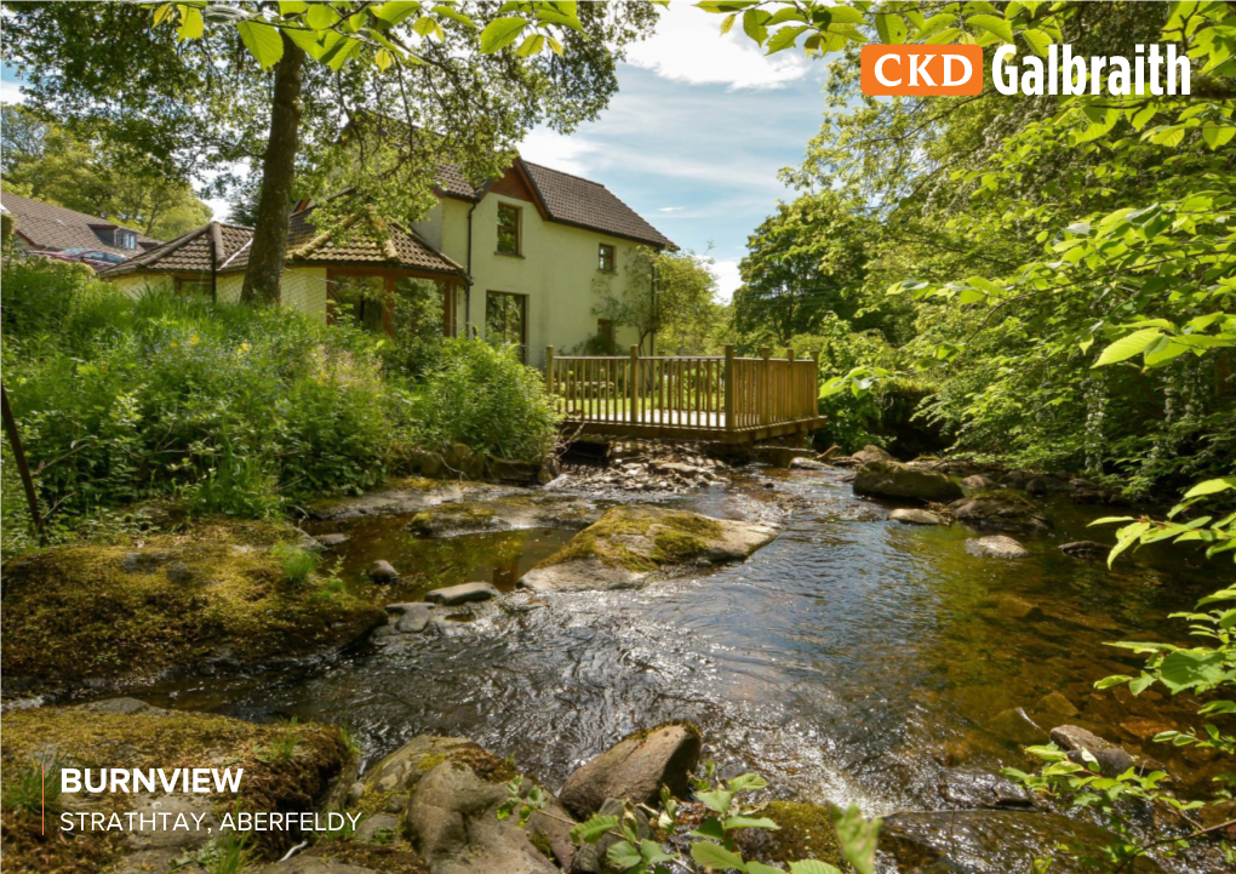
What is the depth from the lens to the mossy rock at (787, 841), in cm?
250.4
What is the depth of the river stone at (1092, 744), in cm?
310.7
